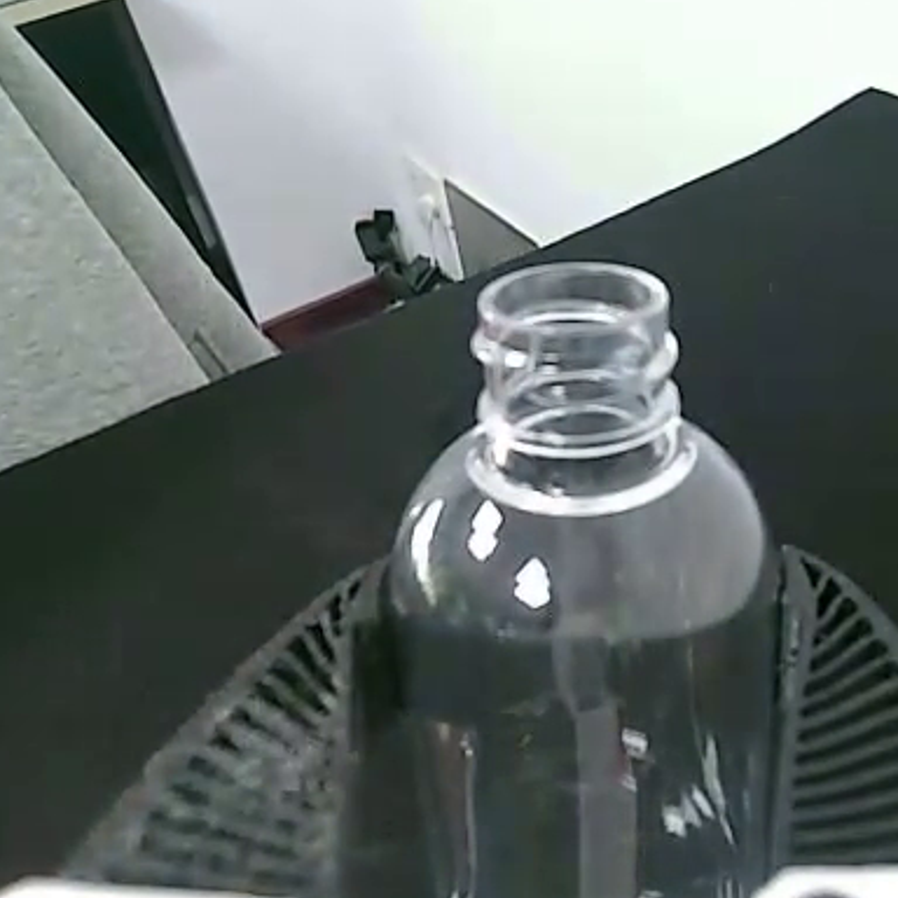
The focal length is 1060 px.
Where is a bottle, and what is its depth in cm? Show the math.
Position in the image: (578, 588)
Endpoints: (394, 619), (775, 619)
Size in pixels = 775 − 394 = 381 px
Actual size ≈ 4.4 cm
Distance = focal length × actual size / size in pixels = 1060 × 4.4 / 381 = 12.2 cm
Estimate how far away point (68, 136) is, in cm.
47.6
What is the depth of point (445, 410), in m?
0.42
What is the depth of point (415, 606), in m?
0.12
